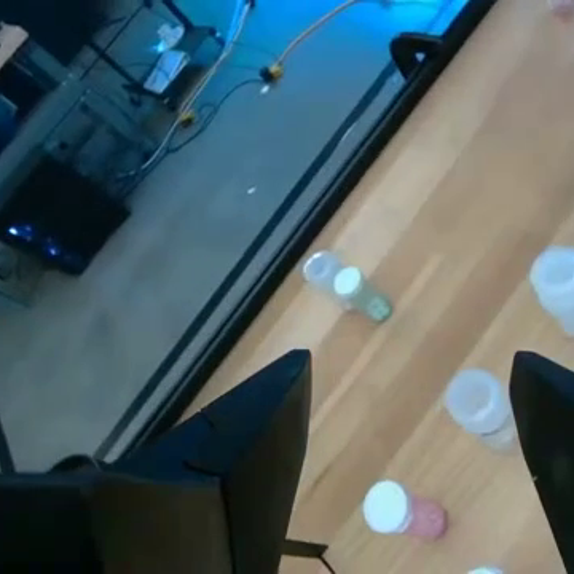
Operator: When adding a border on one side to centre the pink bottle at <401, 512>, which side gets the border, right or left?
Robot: right
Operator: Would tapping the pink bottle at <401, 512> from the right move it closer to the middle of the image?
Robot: yes
